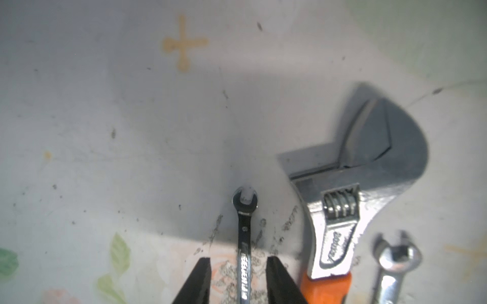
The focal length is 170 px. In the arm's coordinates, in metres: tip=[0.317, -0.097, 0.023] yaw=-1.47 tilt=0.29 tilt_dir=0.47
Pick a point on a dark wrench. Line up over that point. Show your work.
Dark wrench: pixel (244, 209)
Going straight down, the gripper lands at: (240, 244)
Gap right in the picture ≈ 0.002 m
Gap up in the picture ≈ 0.023 m
Picture right, in the arm's axes = (cos(yaw), sin(yaw)) = (cos(-1.47), sin(-1.47)) = (0.101, -0.995)
Picture up, in the arm's axes = (-sin(yaw), cos(yaw)) = (0.995, 0.101)
Move = gap right × picture right + gap up × picture up = 0.002 × (0.101, -0.995) + 0.023 × (0.995, 0.101) = (0.023, 0.000) m
New position = tip + move = (0.317, -0.097) + (0.023, 0.000) = (0.340, -0.097) m
Length of the move = √(0.023² + 0.000²) = 0.023 m
Lined up before the move (within 0.02 m)? 0.023 ≥ 0.02, so no
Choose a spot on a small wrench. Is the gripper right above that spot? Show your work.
Small wrench: pixel (399, 259)
Going straight down, the gripper lands at: (240, 244)
Gap right in the picture ≈ 0.091 m
Gap up in the picture ≈ 0.000 m
Picture right, in the arm's axes = (cos(yaw), sin(yaw)) = (cos(-1.47), sin(-1.47)) = (0.101, -0.995)
Picture up, in the arm's axes = (-sin(yaw), cos(yaw)) = (0.995, 0.101)
Move = gap right × picture right + gap up × picture up = 0.091 × (0.101, -0.995) + 0.000 × (0.995, 0.101) = (0.009, -0.091) m
New position = tip + move = (0.317, -0.097) + (0.009, -0.091) = (0.326, -0.188) m
Length of the move = √(0.009² + (-0.091)²) = 0.091 m
Lined up (within 0.02 m)? 0.091 ≥ 0.02, so no
